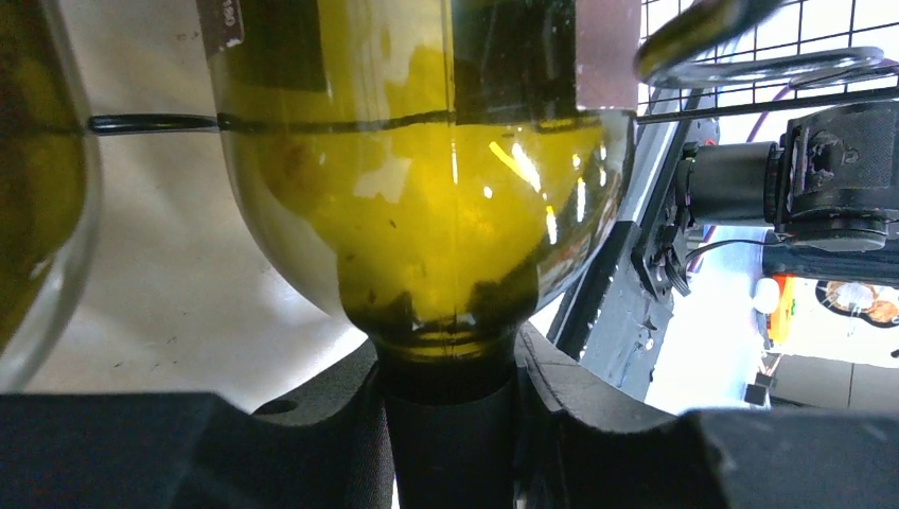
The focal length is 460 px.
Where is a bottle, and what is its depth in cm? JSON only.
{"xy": [428, 175], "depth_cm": 6.6}
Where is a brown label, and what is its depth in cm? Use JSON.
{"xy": [606, 42], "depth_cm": 6.9}
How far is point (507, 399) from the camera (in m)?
0.10
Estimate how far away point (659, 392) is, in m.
0.38
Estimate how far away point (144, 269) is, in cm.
10.5
